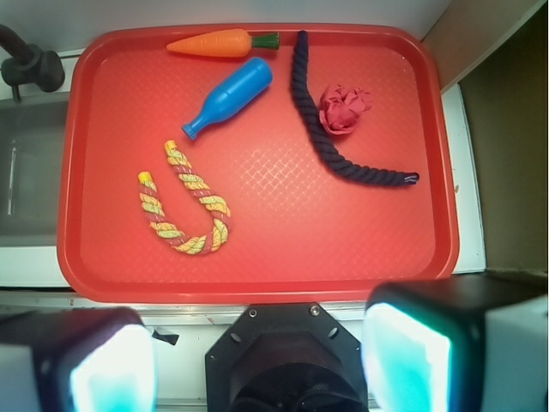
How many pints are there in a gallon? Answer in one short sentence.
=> There are eight pints in a gallon.
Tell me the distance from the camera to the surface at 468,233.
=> approximately 30.4 centimeters
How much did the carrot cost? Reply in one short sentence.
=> I can't tell the carrot's price from a photo.
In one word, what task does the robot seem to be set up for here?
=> Picking
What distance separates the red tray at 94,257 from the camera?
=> approximately 28.7 centimeters
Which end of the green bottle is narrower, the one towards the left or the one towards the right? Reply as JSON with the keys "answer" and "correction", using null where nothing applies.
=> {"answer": "left", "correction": "The bottle is blue, not green."}
